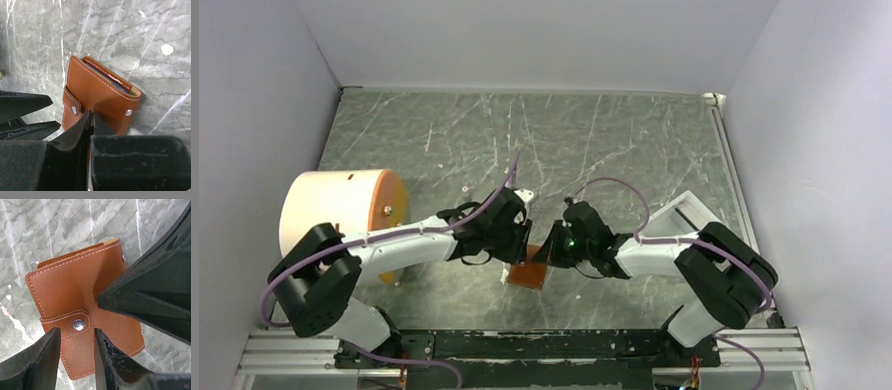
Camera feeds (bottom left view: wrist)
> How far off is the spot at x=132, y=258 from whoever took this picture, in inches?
7.5 in.
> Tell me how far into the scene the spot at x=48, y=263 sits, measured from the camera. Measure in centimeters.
16.6 cm, roughly.
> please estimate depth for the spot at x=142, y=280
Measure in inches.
Maybe 5.3 in.
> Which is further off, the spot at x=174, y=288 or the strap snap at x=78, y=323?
The strap snap at x=78, y=323 lies farther out.
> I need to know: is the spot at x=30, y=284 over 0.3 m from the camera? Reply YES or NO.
NO
